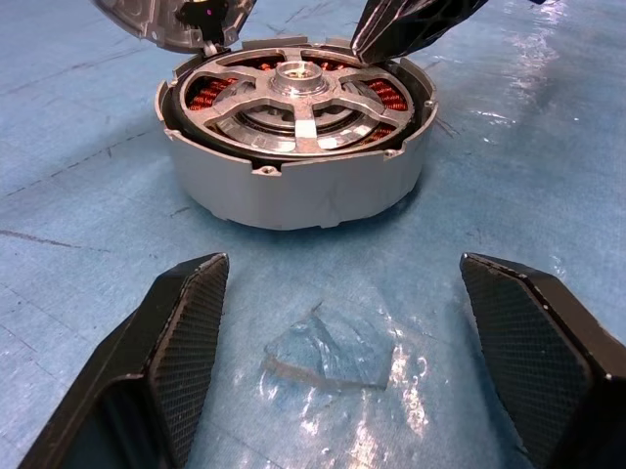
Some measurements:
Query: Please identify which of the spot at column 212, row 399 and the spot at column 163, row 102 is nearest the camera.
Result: the spot at column 212, row 399
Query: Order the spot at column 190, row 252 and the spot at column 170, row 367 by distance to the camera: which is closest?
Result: the spot at column 170, row 367
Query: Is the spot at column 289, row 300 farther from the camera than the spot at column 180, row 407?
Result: yes
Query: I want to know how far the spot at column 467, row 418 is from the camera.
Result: 9 centimeters
